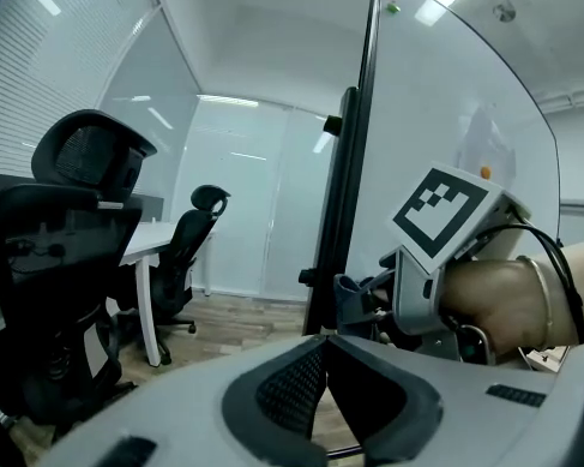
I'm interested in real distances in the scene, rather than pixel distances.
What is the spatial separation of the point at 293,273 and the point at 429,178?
2059 millimetres

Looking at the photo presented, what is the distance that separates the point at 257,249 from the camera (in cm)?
205.0

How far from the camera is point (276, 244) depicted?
81.31 inches

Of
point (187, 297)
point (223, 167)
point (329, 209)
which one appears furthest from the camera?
point (223, 167)

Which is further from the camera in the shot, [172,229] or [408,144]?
[172,229]

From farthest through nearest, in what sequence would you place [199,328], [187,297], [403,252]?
[199,328] → [187,297] → [403,252]

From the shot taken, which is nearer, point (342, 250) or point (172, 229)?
point (342, 250)

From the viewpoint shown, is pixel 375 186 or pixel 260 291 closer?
pixel 375 186

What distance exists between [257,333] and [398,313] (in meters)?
1.611

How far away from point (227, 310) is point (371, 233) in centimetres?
185.4

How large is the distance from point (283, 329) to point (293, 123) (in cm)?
225.8

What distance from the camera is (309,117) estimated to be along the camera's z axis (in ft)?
6.670

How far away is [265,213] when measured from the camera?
2.041 m

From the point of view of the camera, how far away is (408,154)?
0.223 metres

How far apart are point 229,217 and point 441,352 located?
2106 millimetres

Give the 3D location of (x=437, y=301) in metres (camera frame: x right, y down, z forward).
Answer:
(0.085, 0.040, 0.081)

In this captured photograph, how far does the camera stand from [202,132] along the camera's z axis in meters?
1.956

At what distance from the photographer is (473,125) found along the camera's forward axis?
219mm

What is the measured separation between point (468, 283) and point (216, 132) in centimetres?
245.5

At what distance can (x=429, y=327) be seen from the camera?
0.280ft

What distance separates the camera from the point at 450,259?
3.04 inches

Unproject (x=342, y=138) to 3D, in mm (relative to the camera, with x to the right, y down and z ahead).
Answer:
(58, -118, 205)

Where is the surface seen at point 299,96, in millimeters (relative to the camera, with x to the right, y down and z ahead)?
(32, -1698, 1989)
